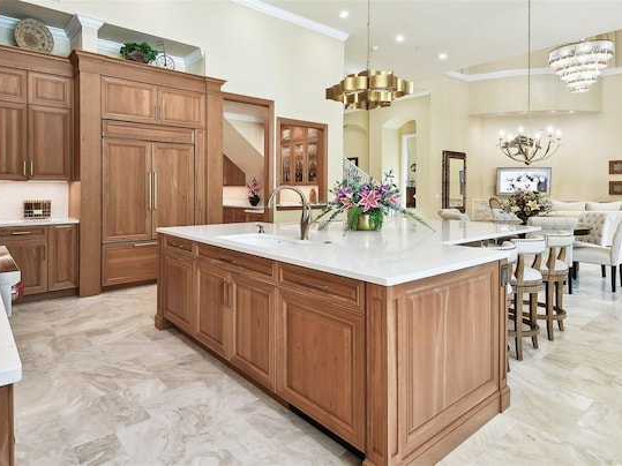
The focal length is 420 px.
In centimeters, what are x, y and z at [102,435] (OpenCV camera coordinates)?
(-102, 99, 203)

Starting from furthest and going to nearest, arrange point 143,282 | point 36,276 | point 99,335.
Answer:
point 143,282 → point 36,276 → point 99,335

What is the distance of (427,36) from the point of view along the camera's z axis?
716cm

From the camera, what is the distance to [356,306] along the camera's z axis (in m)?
1.74

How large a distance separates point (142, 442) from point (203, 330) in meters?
0.98

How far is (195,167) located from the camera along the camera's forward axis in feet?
17.7

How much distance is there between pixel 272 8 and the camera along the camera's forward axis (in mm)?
6162

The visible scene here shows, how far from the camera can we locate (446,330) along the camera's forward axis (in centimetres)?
190

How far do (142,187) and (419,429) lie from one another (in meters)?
4.27

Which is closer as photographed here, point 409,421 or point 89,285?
point 409,421

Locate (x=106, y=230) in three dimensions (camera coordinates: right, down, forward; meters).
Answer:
(-2.34, -0.03, 4.75)

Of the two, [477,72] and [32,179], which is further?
[477,72]

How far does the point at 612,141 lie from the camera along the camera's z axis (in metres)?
11.7

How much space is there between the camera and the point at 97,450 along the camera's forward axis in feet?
6.28

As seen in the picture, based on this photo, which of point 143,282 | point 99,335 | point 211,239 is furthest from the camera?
point 143,282

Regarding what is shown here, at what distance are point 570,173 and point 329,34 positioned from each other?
9022 millimetres

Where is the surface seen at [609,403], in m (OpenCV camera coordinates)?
(1.68, 0.96, 2.40)

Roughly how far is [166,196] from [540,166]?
11.4 meters

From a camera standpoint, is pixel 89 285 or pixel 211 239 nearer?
pixel 211 239

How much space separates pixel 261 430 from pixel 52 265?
11.8ft

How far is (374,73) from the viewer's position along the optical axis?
3.87m

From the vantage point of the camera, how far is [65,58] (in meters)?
4.56

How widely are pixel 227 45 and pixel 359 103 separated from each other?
2.60 meters
